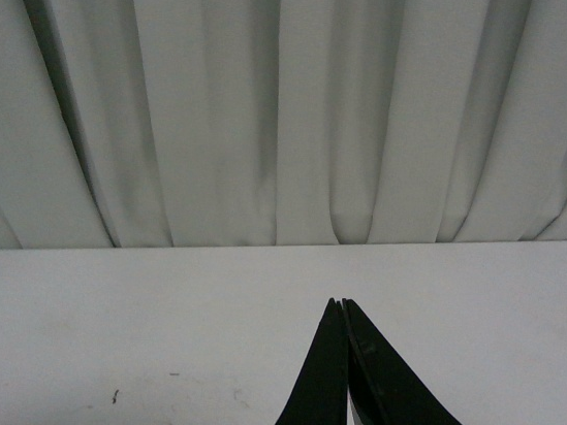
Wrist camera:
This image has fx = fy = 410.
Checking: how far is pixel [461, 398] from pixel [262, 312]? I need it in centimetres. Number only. 22
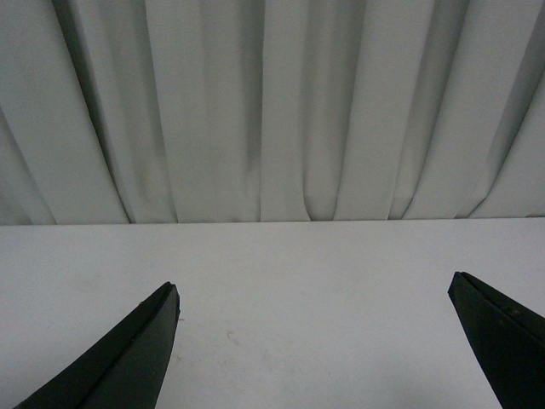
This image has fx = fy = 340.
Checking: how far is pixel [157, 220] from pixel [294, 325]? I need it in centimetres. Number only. 32
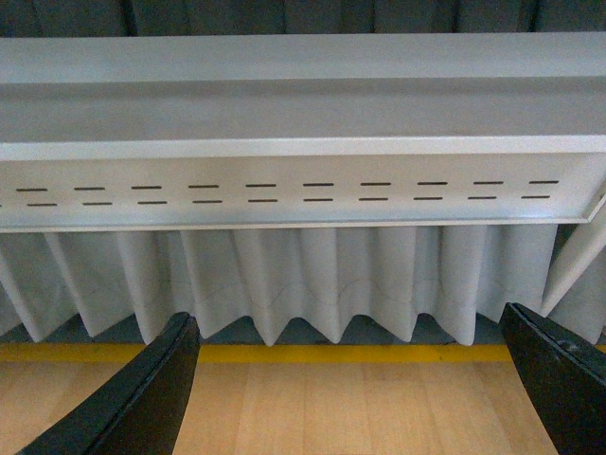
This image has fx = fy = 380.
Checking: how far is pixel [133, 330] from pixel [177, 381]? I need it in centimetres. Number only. 74
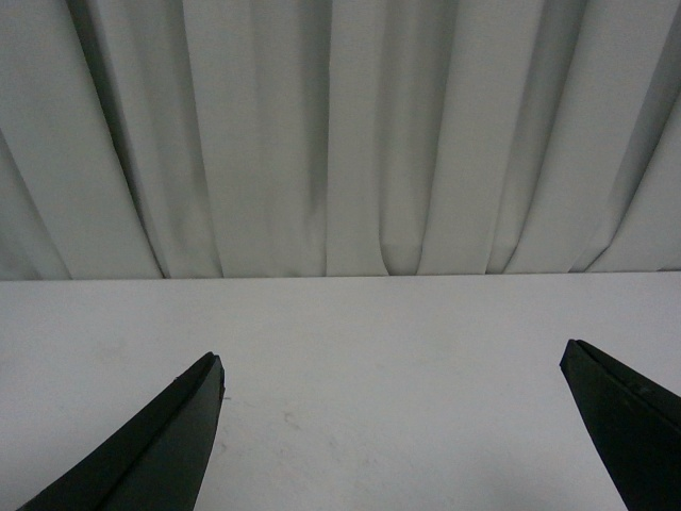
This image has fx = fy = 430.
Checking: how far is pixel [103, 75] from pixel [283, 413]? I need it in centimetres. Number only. 41
